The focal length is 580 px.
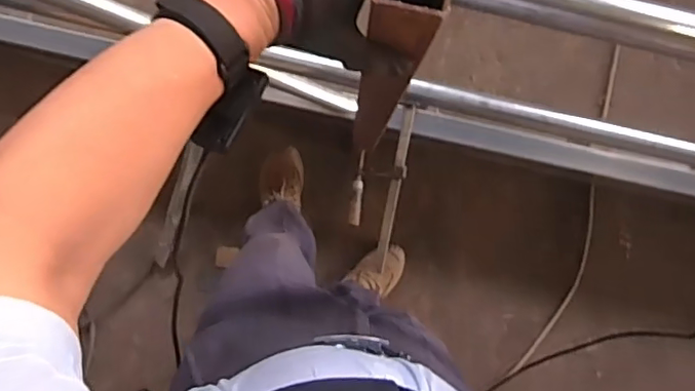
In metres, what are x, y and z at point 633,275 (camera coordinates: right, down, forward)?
(0.686, 0.192, 1.344)

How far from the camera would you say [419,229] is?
1386 mm

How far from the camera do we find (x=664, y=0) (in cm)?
138.1

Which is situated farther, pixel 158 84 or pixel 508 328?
pixel 508 328

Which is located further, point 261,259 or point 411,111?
point 411,111

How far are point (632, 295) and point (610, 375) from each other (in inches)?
7.78

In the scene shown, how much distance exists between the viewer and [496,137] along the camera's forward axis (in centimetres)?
112.1

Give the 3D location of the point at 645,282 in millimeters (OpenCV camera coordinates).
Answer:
(712, 209, 1341)

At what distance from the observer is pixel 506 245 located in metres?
1.382

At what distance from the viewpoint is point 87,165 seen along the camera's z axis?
304 mm

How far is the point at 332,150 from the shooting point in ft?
4.271

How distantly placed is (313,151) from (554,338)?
719 mm

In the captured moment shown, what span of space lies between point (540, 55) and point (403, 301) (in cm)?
67.0

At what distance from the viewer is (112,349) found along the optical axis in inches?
54.18

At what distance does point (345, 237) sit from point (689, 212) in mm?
832

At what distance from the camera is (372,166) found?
116.4 centimetres

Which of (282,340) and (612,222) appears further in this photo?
(612,222)

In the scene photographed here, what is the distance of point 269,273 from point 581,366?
95.5 centimetres

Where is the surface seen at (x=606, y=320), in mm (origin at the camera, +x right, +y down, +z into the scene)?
(620, 300, 1351)

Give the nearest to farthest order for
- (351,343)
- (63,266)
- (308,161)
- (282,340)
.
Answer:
(63,266)
(351,343)
(282,340)
(308,161)

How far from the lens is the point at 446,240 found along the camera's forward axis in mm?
1386

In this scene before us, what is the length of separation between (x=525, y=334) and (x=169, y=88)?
119.5cm

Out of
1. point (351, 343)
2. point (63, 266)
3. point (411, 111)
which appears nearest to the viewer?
point (63, 266)
